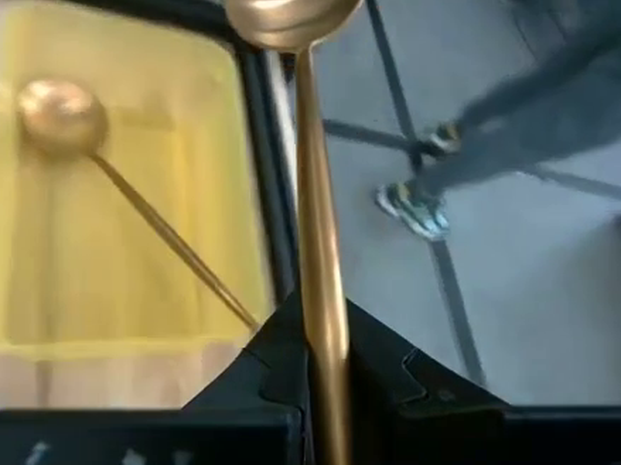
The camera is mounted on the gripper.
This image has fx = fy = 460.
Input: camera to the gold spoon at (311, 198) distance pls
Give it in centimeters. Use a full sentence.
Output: The range from the camera to the gold spoon at (311, 198) is 9.3cm.
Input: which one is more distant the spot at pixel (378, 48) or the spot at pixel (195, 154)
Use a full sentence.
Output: In this photo, of the spot at pixel (378, 48) and the spot at pixel (195, 154), the more distant one is the spot at pixel (378, 48).
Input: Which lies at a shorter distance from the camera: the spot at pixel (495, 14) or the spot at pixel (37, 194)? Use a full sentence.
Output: In the comparison between the spot at pixel (495, 14) and the spot at pixel (37, 194), the closer to the camera is the spot at pixel (37, 194).
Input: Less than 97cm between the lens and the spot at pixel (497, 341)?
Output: no
